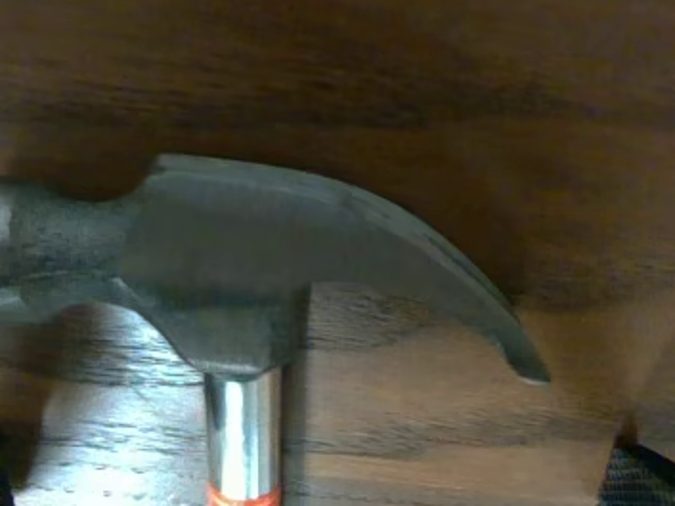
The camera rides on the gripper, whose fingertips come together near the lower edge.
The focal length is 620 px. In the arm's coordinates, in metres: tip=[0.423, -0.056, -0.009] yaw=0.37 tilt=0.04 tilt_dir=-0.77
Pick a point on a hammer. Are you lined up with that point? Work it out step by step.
Hammer: pixel (205, 253)
Where the gripper would land: (298, 480)
Offset right in the image: about -0.009 m
Offset up in the image: about 0.046 m
Image right, in the arm's axes = (cos(yaw), sin(yaw)) = (cos(0.37), sin(0.37)) = (0.932, 0.362)
Image up, in the arm's axes = (-sin(yaw), cos(yaw)) = (-0.362, 0.932)
Move = offset right * image right + offset up * image up = -0.009 * (0.932, 0.362) + 0.046 * (-0.362, 0.932) = (-0.025, 0.040) m
Target = tip + move = (0.423, -0.056) + (-0.025, 0.040) = (0.398, -0.016) m
Length of the move = sqrt((-0.025)^2 + 0.040^2) = 0.047 m
Lined up (within 0.02 m)? 0.047 >= 0.02, so no
